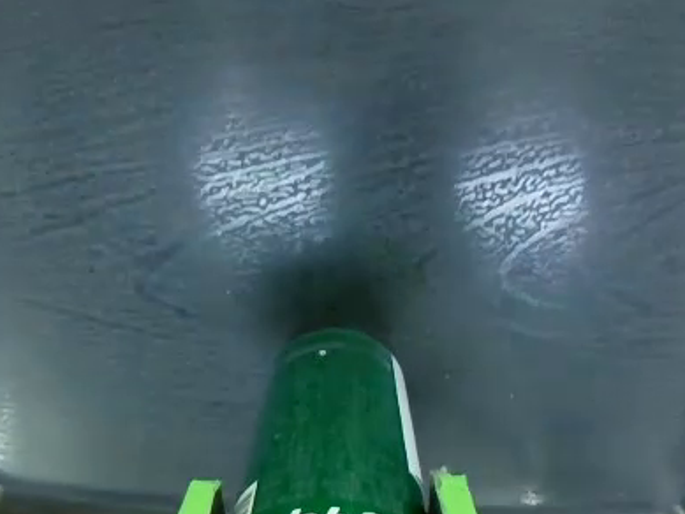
Input: Camera-to-can at pixel [335, 470] range?
A) 22.0 centimetres B) 12.7 centimetres C) 7.3 centimetres D) 4.2 centimetres
Output: B)
Input: What distance separates the point at [324, 416] from the camera?
A) 7.7 centimetres B) 15.6 centimetres
Output: B)
Input: Distance, the can at pixel [335, 470] to the point at [324, 416]?
A) 1.7 centimetres B) 0.9 centimetres C) 2.9 centimetres D) 0.5 centimetres
Output: C)
